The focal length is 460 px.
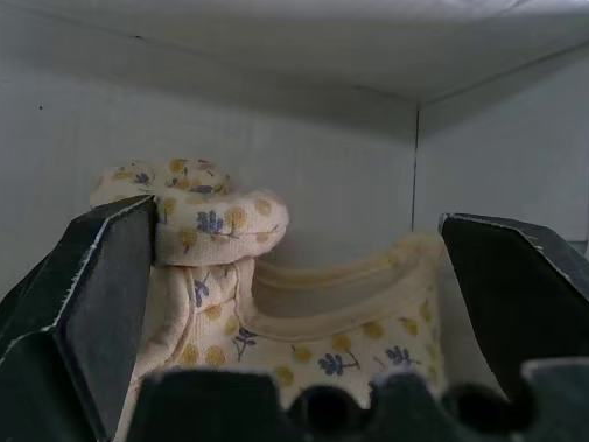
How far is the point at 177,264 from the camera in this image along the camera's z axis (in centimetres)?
10.3

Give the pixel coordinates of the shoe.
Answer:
[288,327]

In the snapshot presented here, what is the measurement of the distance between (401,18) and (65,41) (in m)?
0.15

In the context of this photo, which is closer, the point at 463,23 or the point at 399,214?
the point at 463,23

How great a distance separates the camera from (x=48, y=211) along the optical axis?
19.8 cm

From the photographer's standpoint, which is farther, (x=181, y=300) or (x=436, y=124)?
(x=436, y=124)

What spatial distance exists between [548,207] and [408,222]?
0.313 feet

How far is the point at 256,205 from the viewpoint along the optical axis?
110 millimetres

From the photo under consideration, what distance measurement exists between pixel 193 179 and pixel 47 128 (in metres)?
0.12

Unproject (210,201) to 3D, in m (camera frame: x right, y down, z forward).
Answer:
(-0.019, -0.005, 0.106)

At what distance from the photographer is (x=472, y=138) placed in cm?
26.0

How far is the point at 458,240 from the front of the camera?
0.10m

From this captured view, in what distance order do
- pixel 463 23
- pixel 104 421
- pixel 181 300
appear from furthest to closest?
pixel 463 23 > pixel 181 300 > pixel 104 421

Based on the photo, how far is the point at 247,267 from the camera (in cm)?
12.2

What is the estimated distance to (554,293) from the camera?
0.231 feet

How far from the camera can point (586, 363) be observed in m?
0.06

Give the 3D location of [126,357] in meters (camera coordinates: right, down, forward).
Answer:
(-0.029, 0.024, 0.079)
